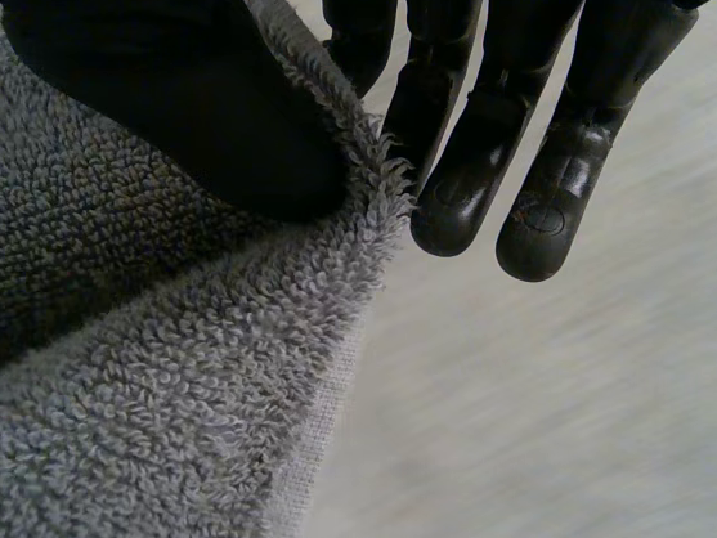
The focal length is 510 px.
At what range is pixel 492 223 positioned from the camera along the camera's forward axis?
48.9 centimetres

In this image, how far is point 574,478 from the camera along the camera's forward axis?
1.534ft

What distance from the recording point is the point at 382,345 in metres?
0.507

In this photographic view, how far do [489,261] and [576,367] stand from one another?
0.419ft

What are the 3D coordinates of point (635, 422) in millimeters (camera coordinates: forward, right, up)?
(459, 256, -142)

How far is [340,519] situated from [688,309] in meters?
0.389

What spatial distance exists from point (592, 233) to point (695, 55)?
0.628ft

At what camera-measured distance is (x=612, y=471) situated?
462 millimetres

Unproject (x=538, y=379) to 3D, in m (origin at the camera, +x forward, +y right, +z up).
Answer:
(0.478, 0.171, -0.105)

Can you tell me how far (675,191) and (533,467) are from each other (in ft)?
0.956

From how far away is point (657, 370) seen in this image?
45.8 centimetres

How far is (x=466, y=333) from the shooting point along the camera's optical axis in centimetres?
49.2

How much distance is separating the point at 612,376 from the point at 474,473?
15.9cm

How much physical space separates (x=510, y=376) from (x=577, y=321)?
0.082 metres

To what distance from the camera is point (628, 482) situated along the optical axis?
458 mm

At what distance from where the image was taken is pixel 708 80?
1.506ft

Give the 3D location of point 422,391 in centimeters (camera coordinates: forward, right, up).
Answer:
(49.8, 6.3, -12.1)

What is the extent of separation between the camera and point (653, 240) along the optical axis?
0.463m
